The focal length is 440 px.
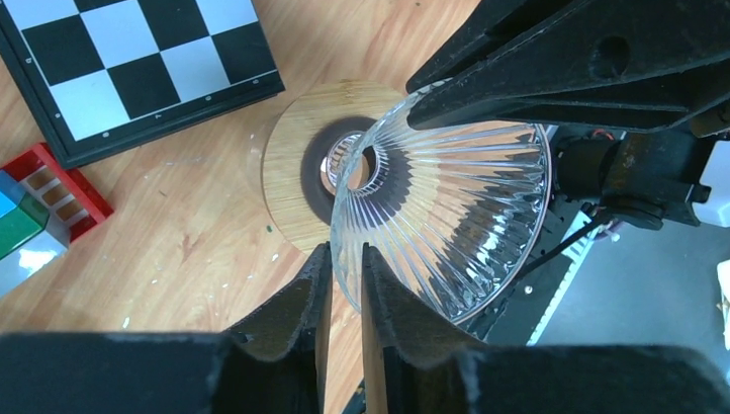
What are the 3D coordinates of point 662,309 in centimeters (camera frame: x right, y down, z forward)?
(37.1, 12.7, 55.3)

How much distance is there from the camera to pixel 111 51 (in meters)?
0.276

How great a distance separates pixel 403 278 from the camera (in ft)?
0.597

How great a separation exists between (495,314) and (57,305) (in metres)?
0.395

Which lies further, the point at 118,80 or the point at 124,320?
the point at 124,320

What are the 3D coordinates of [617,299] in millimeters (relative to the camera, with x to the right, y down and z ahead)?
(297, 108, 523)

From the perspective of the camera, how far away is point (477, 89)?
12.0 centimetres

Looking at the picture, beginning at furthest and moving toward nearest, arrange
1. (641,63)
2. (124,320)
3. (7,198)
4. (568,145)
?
(568,145), (124,320), (7,198), (641,63)

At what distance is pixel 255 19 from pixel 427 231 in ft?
0.689

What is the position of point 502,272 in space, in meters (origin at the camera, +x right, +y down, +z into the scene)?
(0.056, 0.027, 0.181)

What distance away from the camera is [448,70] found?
13.3cm

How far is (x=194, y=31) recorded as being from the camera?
0.292m

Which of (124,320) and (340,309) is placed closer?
(124,320)

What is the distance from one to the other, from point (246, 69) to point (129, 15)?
8.0cm

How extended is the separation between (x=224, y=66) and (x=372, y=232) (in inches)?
7.37

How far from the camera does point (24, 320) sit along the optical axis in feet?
1.027

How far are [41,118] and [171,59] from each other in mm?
89

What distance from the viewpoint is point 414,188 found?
19.5 centimetres

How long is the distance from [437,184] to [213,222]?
0.222 m

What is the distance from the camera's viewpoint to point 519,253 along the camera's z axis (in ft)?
0.593

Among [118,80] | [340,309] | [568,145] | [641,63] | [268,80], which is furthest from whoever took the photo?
[568,145]

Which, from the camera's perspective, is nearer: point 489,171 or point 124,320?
point 489,171

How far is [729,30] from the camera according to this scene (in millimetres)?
62
